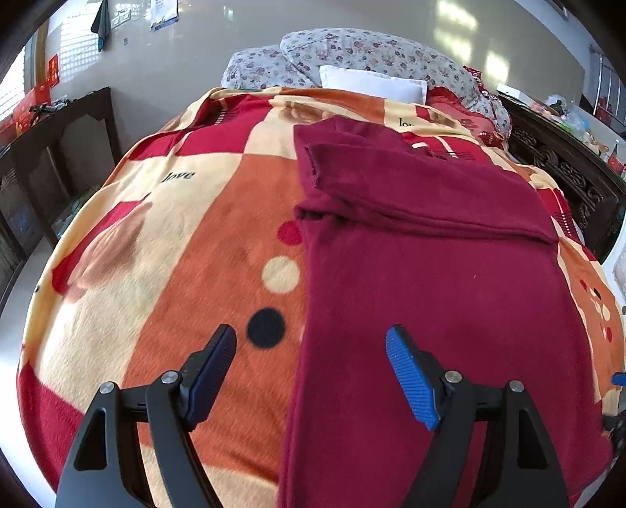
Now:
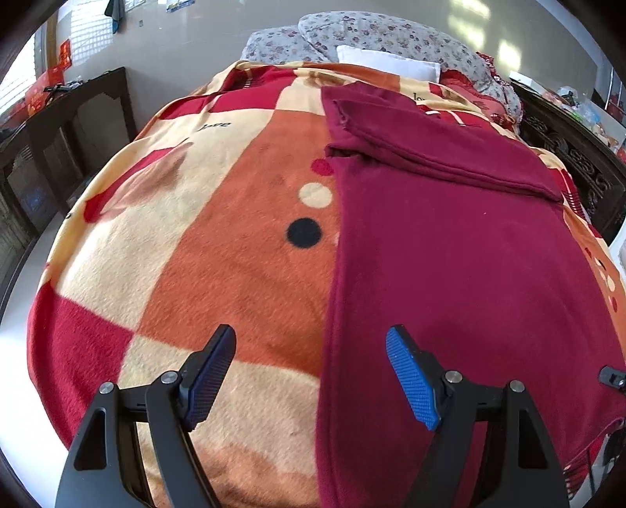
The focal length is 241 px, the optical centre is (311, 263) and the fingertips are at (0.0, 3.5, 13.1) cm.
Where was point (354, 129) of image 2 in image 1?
[326, 186]
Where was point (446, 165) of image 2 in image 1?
[434, 218]
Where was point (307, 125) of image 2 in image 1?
[277, 175]
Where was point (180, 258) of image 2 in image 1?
[141, 358]
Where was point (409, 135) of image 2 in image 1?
[391, 184]
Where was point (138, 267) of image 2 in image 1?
[104, 362]
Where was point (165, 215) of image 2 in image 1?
[124, 303]
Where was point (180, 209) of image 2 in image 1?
[138, 296]
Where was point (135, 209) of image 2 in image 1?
[95, 293]
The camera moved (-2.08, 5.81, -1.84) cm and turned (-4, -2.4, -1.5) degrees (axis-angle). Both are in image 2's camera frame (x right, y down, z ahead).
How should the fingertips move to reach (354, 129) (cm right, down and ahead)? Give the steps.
Match in image 1: (326, 186)
Lens distortion: too large to triangulate
Depth ≈ 22.8 cm
Right of the camera ≈ 4.7 cm
Down from the camera ≈ -14.5 cm
Offset = (right, down, depth) − fingertips = (4.7, -14.5, 22.8) − (0.0, 3.5, 13.1) = (4.7, -18.0, 9.7) cm
Between the fingers? no
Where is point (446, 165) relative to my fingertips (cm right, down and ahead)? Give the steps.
Match in image 1: (434, 218)
Lens distortion: too large to triangulate
Depth ≈ 23.9 cm
Right of the camera ≈ 16.2 cm
Down from the camera ≈ -11.8 cm
Offset = (right, down, depth) − fingertips = (16.2, -11.8, 23.9) − (0.0, 3.5, 13.1) = (16.2, -15.3, 10.8) cm
Between the fingers? no
